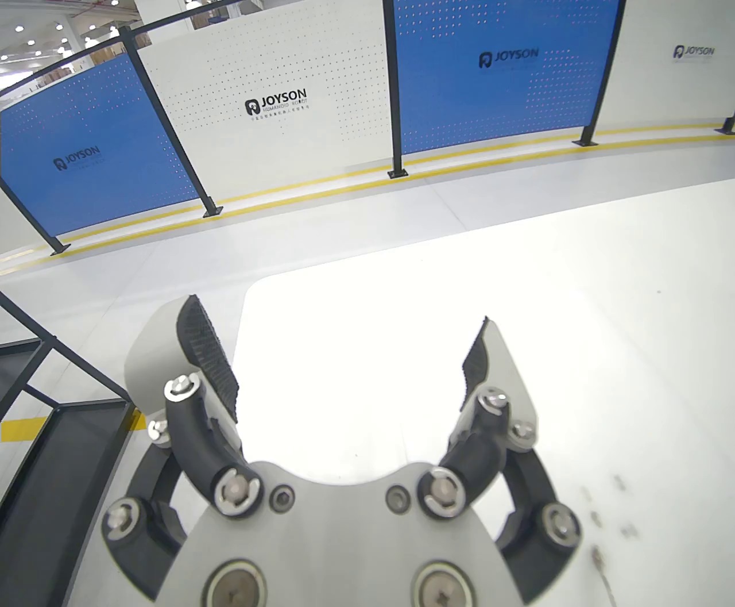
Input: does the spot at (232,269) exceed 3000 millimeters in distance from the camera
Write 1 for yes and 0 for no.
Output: 0
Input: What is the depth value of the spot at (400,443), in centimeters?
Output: The spot at (400,443) sits about 19.2 centimeters away.
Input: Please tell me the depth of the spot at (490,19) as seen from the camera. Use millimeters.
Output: 1415 millimeters from the camera.
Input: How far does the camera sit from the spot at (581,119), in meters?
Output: Estimated at 1.819 meters.
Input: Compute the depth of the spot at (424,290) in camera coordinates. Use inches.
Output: Estimated at 11.7 inches.
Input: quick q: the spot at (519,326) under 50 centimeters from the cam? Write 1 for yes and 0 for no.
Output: 1
